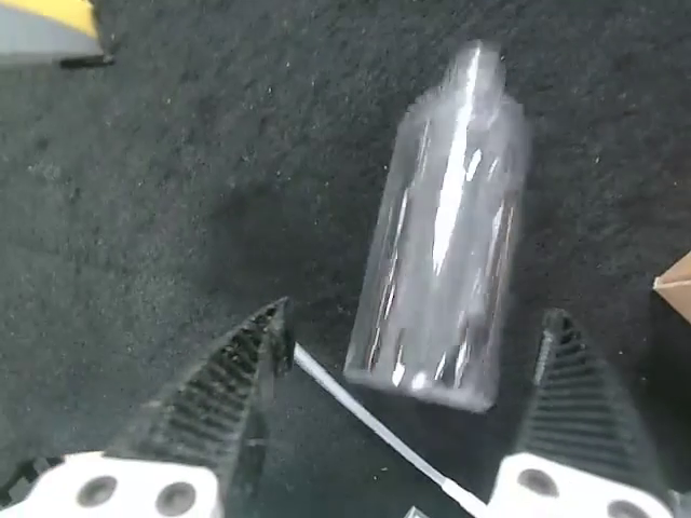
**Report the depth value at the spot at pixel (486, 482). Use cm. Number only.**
16.7

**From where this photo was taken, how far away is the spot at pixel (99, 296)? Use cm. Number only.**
20.9

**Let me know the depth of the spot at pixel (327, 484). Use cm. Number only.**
17.9

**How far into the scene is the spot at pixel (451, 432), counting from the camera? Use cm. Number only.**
17.1

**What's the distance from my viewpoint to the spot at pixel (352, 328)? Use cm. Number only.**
18.2

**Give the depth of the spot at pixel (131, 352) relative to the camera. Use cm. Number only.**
20.3

